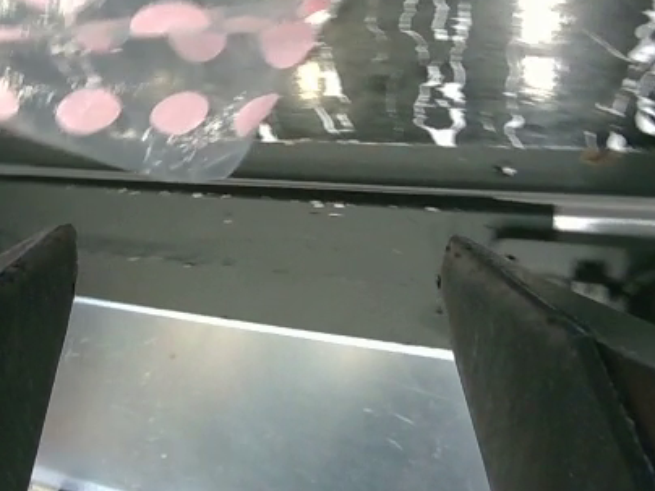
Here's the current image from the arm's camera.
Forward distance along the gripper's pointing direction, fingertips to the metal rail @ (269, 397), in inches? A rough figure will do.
4 in

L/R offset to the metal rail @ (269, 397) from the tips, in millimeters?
right 11 mm

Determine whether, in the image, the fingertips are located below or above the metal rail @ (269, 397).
above

